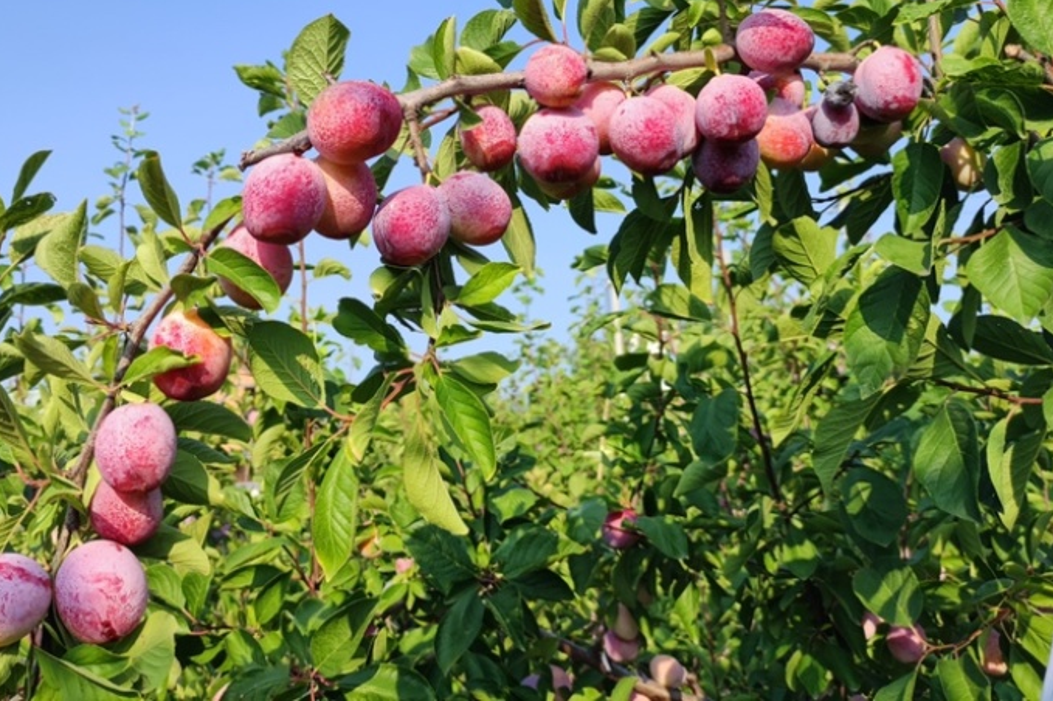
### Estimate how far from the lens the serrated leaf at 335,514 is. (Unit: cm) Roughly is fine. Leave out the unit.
75

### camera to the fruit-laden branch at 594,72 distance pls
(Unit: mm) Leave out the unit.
820

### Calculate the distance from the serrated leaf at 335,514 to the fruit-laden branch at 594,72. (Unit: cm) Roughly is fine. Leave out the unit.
27

